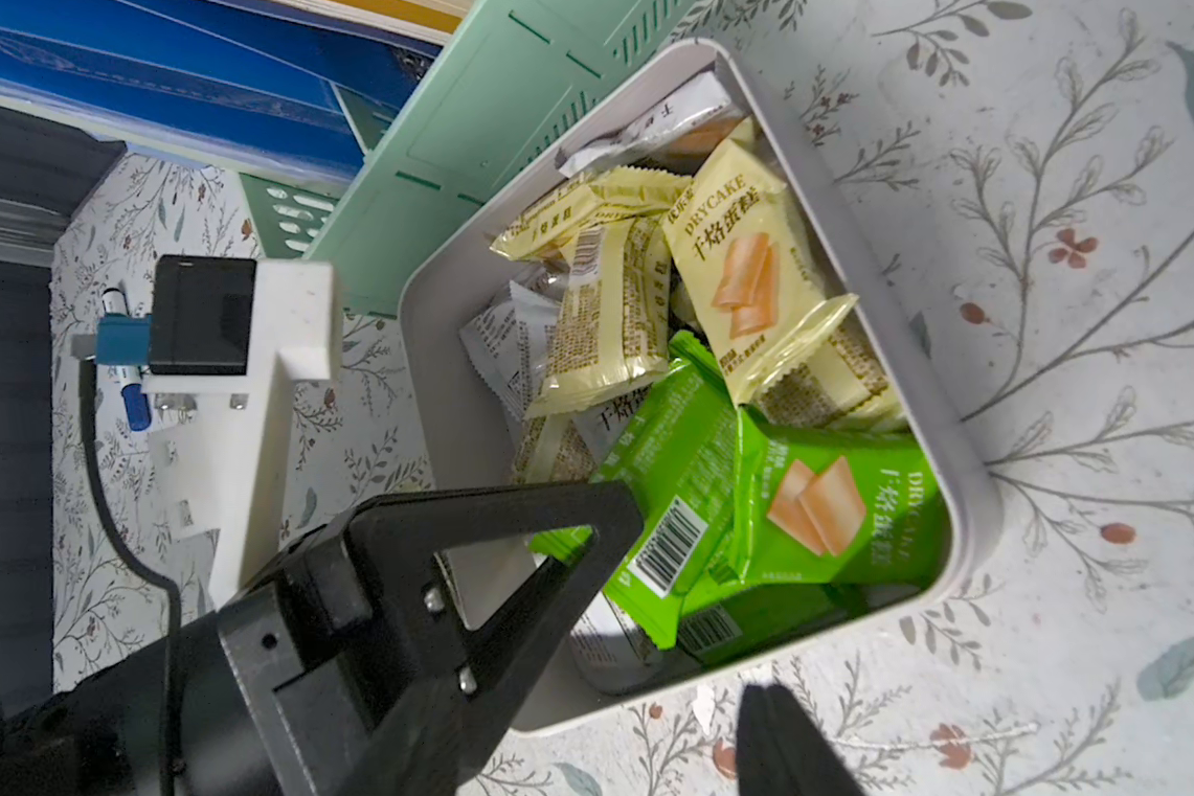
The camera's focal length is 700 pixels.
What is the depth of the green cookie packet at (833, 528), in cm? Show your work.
Real size ≈ 4.3 cm
Edge pixels: (825, 582), (850, 432)
Size in pixels = √((850 − 825)² + (582 − 432)²) = 152 px
Distance from the camera = focal length × real size ÷ size in pixels = 700 × 4.3 ÷ 152 = 19.8 cm
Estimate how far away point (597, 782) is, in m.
0.30
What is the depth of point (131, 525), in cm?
60.1
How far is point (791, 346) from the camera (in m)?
0.21
